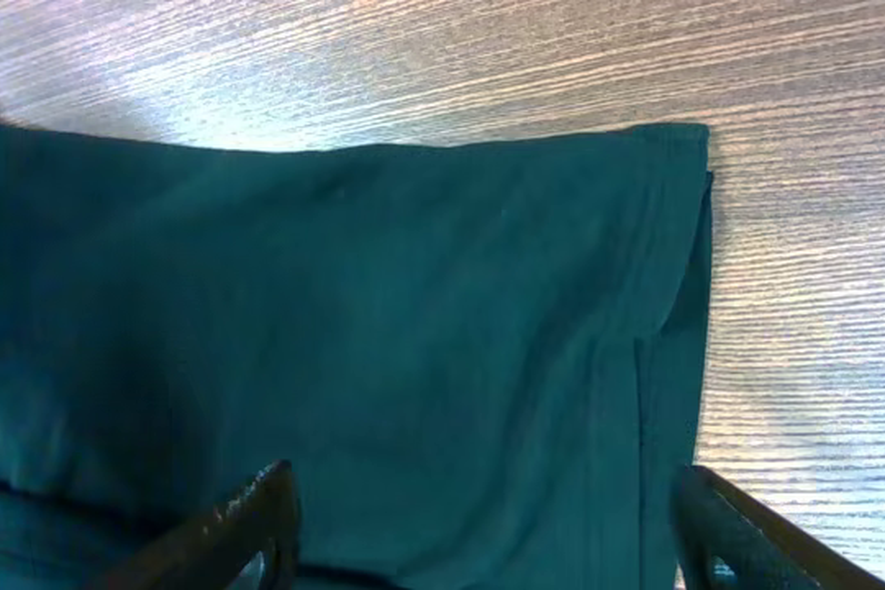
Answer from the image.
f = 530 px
Question: Looking at the image, is the cloth @ 400,317 situated on the gripper's left or right?
Answer: left

Question: Report the distance the cloth @ 400,317 lies ahead of the fingertips along the gripper's heading. (Unit: centimeters) Digits only.
Answer: 12.6

